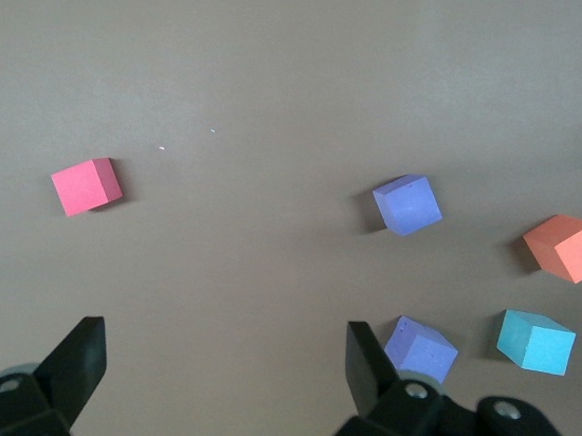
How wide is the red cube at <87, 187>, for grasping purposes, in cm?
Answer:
7.9 cm
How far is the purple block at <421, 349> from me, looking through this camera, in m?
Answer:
0.548 m
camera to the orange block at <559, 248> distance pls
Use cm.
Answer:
52.8 cm
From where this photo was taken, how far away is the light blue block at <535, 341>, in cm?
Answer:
54.5 cm
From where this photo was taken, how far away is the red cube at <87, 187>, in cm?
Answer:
52.8 cm
